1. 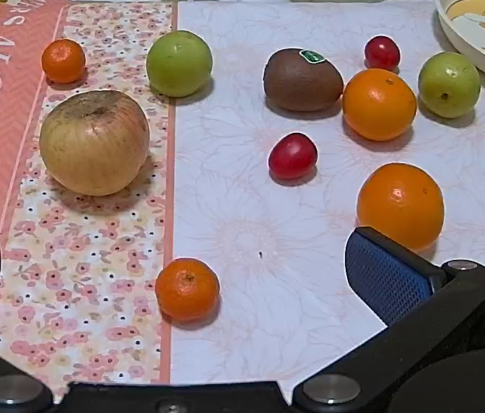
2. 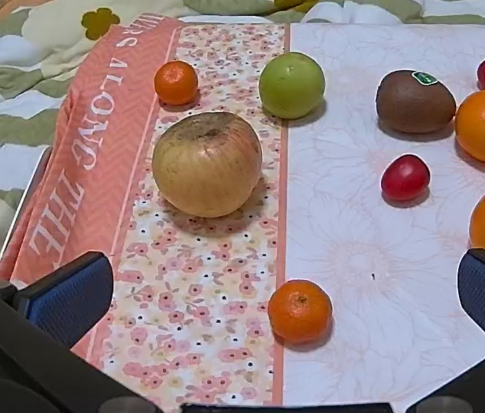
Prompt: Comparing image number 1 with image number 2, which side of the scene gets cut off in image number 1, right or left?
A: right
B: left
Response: B

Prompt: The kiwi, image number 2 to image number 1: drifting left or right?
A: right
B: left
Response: B

